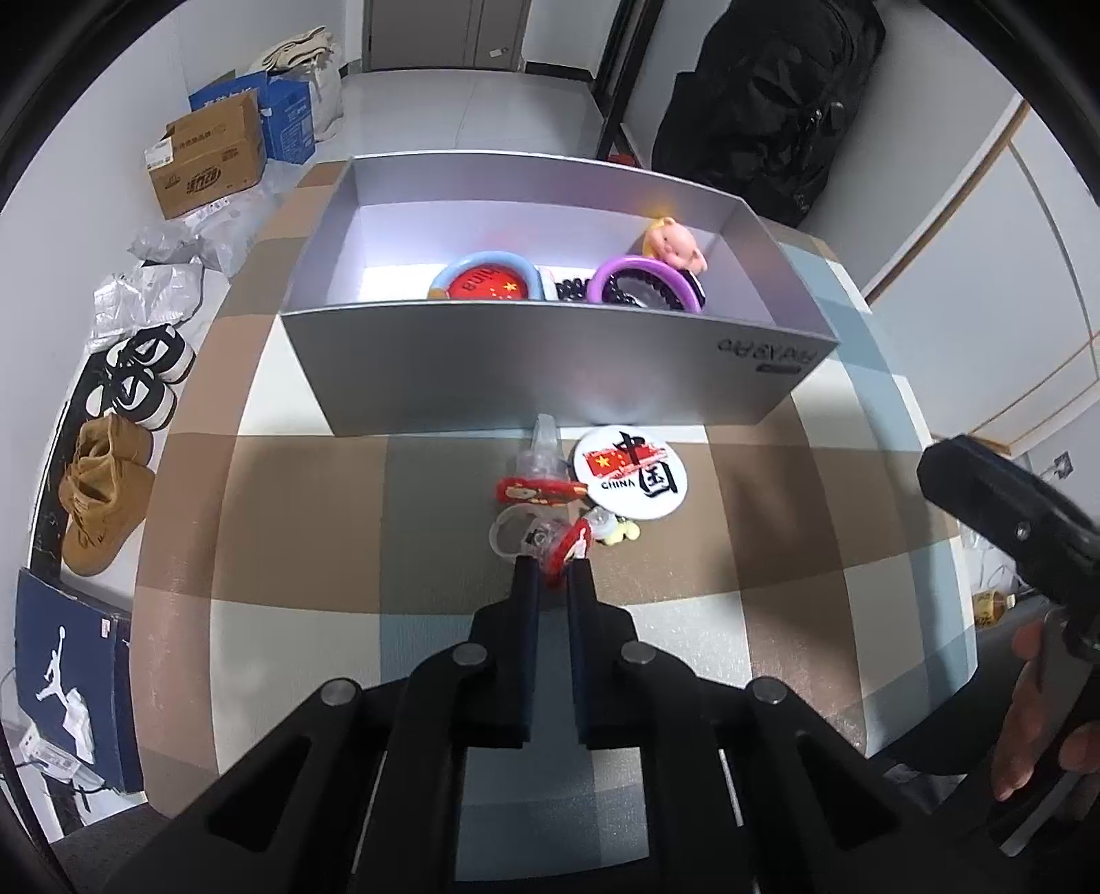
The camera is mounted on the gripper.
Q: With axes x right, y down, z forward, give the vector in centimetres that goes from the camera to the round white badge.
A: (3.0, 0.2, 14.5)
